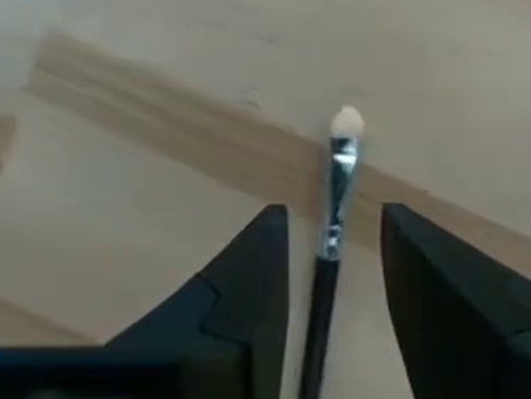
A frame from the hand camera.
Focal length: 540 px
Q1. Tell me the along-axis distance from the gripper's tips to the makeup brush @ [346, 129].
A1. 29 millimetres

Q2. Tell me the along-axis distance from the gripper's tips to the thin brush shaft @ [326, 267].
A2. 22 millimetres

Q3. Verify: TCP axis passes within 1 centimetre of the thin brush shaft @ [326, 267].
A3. no

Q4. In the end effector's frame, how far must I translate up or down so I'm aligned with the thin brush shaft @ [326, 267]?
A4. down by 24 millimetres

